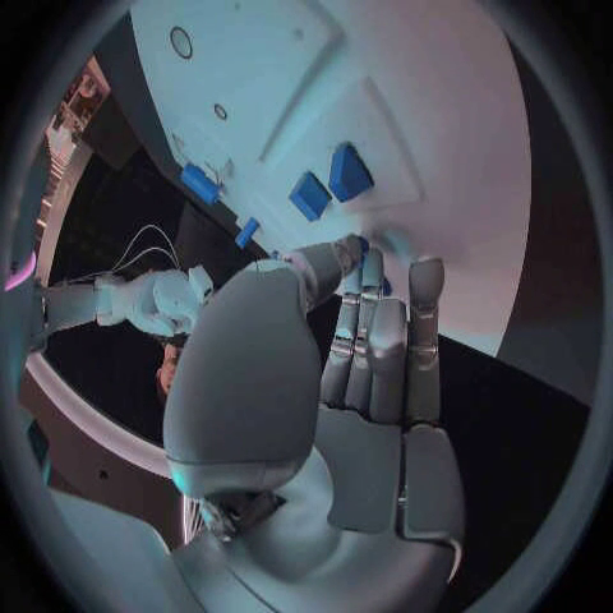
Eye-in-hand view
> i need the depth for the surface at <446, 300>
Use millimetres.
I'd say 133 millimetres.
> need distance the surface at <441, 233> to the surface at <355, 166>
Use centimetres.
About 5.9 centimetres.
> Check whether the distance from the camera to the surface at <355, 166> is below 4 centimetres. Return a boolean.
False
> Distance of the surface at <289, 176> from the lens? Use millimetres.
The depth is 125 millimetres.
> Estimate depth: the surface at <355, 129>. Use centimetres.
I'd say 6.2 centimetres.
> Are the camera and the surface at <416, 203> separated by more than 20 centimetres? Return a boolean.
False
